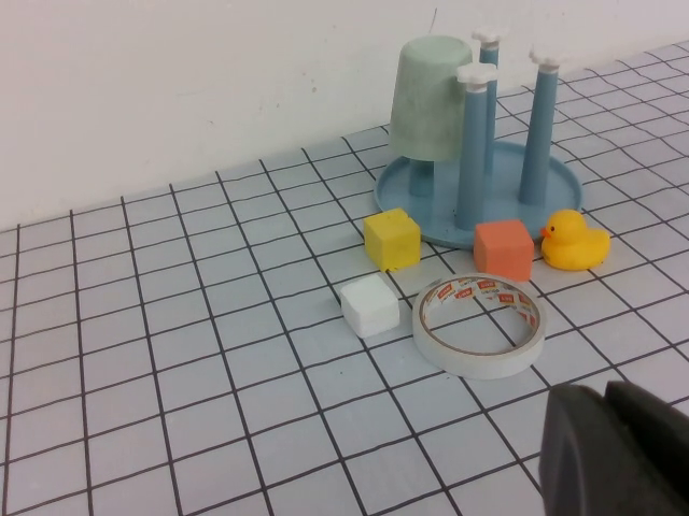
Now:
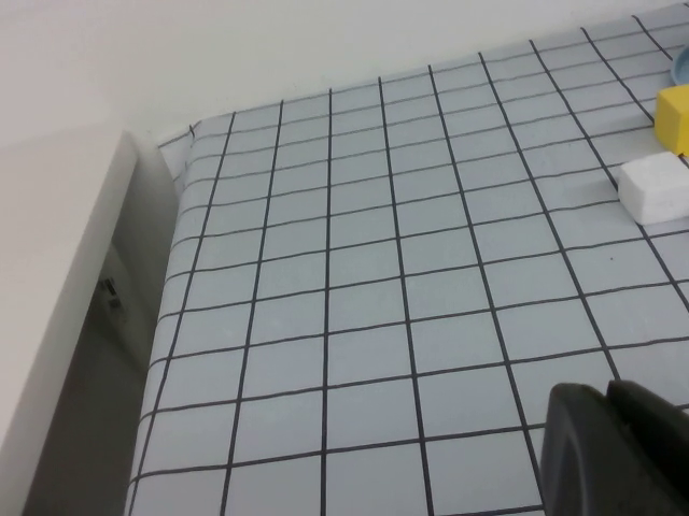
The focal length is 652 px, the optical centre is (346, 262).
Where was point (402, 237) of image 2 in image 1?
[158, 371]
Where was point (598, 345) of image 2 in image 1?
[336, 457]
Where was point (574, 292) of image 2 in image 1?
[314, 409]
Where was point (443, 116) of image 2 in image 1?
[188, 238]
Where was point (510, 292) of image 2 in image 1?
[263, 416]
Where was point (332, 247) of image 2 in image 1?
[87, 390]
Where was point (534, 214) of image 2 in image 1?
[277, 335]
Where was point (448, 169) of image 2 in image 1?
[197, 294]
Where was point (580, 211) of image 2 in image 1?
[314, 328]
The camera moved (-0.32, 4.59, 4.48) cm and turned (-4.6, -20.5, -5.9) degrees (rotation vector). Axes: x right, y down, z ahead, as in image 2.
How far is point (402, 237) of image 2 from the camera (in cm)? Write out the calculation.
In image 1: (158, 371)
Lens distortion: small
With the camera's turn undone = (158, 371) rotated by (4.6, 20.5, 5.9) degrees = (390, 307)
Disparity in y = 307 - 237 = 70 px
Pixels from centre = 307 - 262 = 45 px
Depth = (focal length * move down - pixels from centre * move ahead) / disparity = (652 * 4.59 - 45 * 4.48) / 70 = (2992.68 - 201.6) / 70 = 2791.08 / 70 = 39.9 cm
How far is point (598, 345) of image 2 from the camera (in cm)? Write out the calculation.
In image 1: (336, 457)
Lens distortion: small
With the camera's turn undone = (336, 457) rotated by (4.6, 20.5, 5.9) degrees = (557, 420)
Disparity in y = 420 - 345 = 75 px
Pixels from centre = 420 - 262 = 158 px
Depth = (focal length * move down - pixels from centre * move ahead) / disparity = (652 * 4.59 - 158 * 4.48) / 75 = (2992.68 - 707.84) / 75 = 2284.84 / 75 = 30.5 cm
